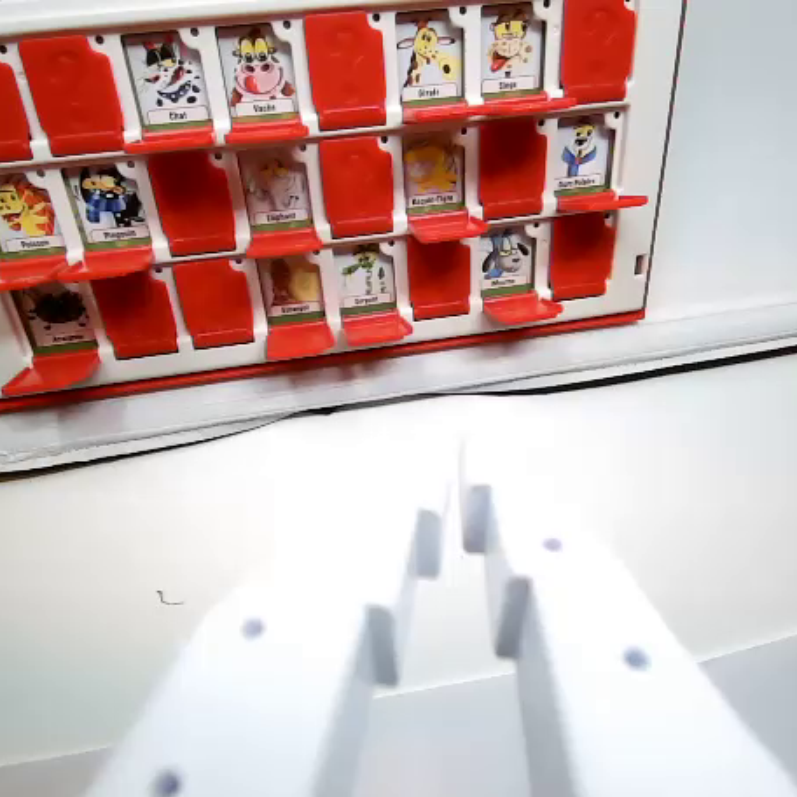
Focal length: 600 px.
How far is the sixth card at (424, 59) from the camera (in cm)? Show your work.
Real size ~ 2.4 cm
Edge pixels: (399, 61), (462, 58)
Size in the image = sqrt((462 - 399)**2 + (61 - 58)**2) = 63 px
Depth = focal length * real size / size in the image = 600 * 2.4 / 63 = 22.9 cm
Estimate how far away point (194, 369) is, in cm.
26.2
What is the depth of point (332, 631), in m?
0.063
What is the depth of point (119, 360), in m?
0.255
